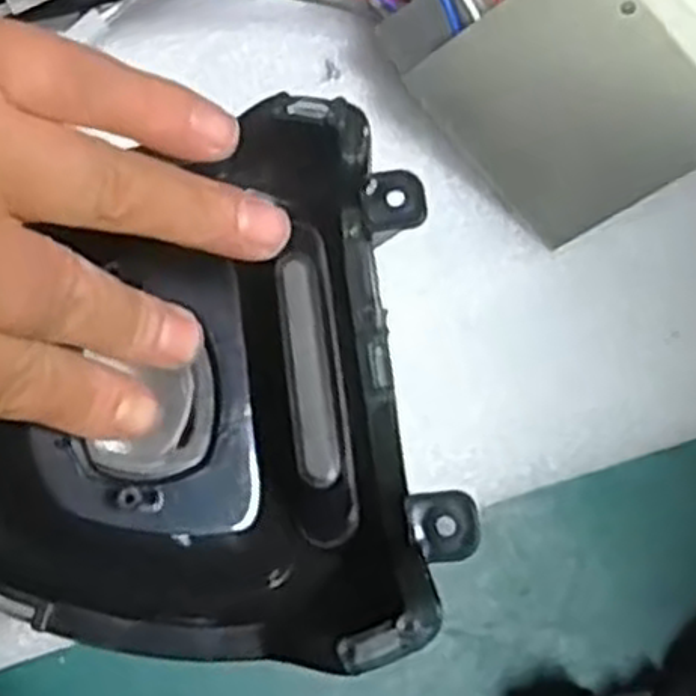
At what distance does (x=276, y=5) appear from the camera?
30.7 centimetres

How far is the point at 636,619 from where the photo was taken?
30.9cm

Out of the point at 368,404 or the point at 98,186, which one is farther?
the point at 368,404

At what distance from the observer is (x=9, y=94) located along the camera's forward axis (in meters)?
0.186

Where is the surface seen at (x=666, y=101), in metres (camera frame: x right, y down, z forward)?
(0.083, -0.067, 0.278)

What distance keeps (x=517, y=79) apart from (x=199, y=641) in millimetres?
170

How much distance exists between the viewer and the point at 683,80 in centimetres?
27.3

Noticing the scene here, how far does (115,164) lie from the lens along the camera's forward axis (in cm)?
20.3

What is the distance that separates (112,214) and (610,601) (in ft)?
0.614

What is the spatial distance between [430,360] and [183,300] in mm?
77

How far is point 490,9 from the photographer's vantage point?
272 mm

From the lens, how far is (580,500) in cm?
31.0

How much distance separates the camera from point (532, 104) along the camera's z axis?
286 mm

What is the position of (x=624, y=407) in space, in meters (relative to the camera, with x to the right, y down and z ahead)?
(0.076, 0.015, 0.305)

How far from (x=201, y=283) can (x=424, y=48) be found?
9.5 centimetres

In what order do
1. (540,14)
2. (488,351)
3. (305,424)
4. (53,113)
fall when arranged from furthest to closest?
1. (488,351)
2. (540,14)
3. (305,424)
4. (53,113)

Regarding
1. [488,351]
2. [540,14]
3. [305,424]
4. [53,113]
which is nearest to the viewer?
[53,113]

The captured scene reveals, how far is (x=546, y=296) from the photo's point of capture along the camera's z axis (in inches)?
12.05

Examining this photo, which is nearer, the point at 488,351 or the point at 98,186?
the point at 98,186

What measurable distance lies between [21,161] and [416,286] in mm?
137

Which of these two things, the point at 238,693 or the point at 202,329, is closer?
the point at 202,329

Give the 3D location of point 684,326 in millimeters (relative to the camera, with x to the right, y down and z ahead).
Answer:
(95, -8, 312)

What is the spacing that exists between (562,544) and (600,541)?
11mm
